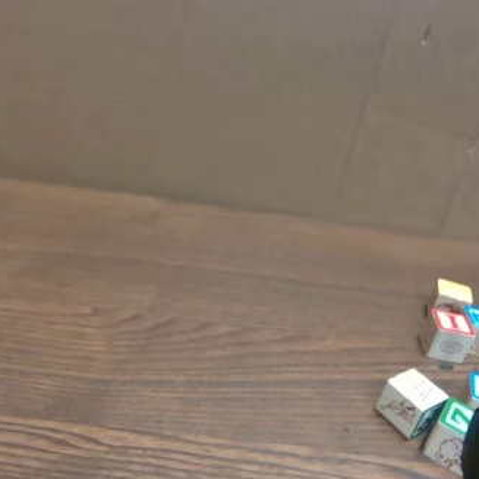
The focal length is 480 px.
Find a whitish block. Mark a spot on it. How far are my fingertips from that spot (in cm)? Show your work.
Where the fingertips would meet: at (203, 433), depth ≈ 9.5 cm
Whitish block: at (412, 402), depth ≈ 31.0 cm
Forward = object depth − fingertip depth = 31.0 − 9.5 = 21.5 cm
Right of the fingertips ≈ 13.4 cm
Down from the fingertips ≈ 5.6 cm
Distance = √(forward² + right² + down²) = √(21.5² + 13.4² + 5.6²) = 25.9 cm
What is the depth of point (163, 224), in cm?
54.4
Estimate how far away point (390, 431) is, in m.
0.321
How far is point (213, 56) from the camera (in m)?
0.528
